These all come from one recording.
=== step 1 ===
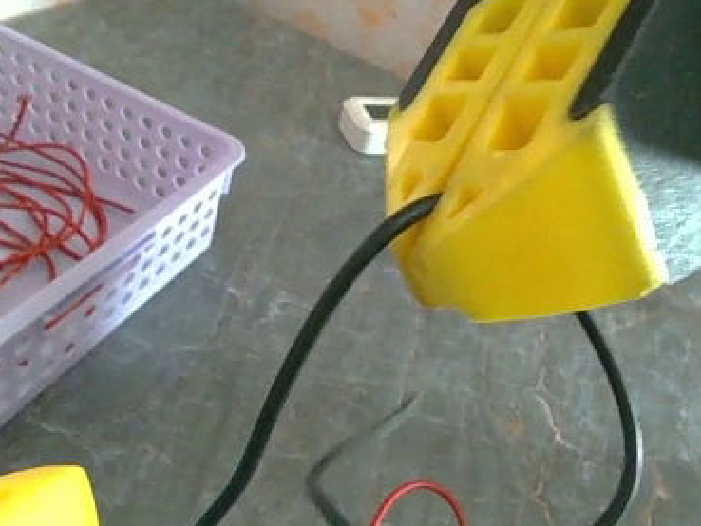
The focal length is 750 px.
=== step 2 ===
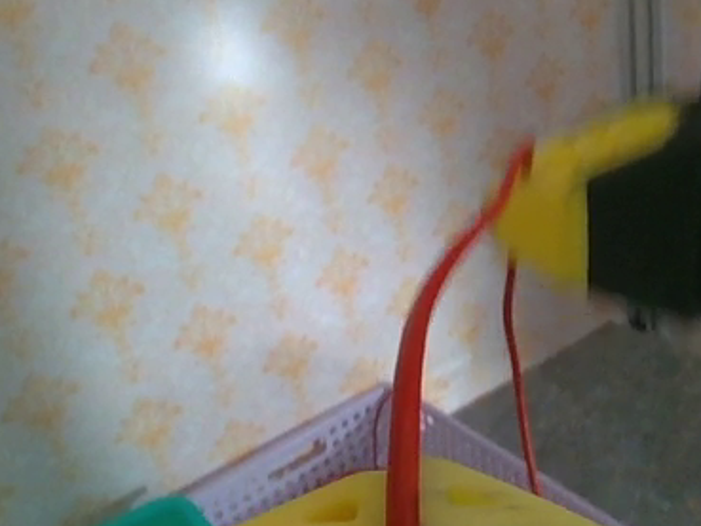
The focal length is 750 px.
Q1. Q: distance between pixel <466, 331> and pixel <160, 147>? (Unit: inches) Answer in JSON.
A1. {"value_in": 16.1}

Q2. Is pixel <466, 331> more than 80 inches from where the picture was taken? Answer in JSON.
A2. {"value": false}

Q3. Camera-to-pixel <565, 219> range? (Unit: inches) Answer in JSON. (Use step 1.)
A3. {"value_in": 4.4}

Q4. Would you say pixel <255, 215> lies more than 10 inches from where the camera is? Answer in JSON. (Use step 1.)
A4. {"value": true}

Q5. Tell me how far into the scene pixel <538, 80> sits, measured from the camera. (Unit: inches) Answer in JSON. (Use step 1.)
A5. {"value_in": 4.8}

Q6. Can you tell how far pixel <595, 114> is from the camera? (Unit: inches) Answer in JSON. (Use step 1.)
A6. {"value_in": 4.1}

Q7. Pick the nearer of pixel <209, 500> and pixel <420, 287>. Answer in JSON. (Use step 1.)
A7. {"value": "pixel <420, 287>"}

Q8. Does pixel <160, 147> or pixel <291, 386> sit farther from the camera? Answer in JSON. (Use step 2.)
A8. {"value": "pixel <291, 386>"}

